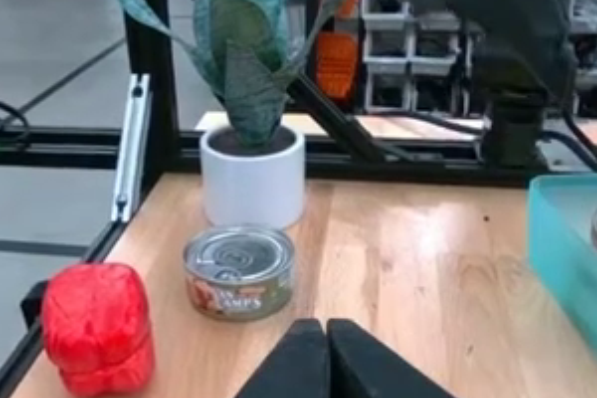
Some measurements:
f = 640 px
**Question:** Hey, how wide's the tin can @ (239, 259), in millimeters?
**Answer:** 79 mm

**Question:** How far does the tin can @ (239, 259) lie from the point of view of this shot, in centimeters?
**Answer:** 47.5 cm

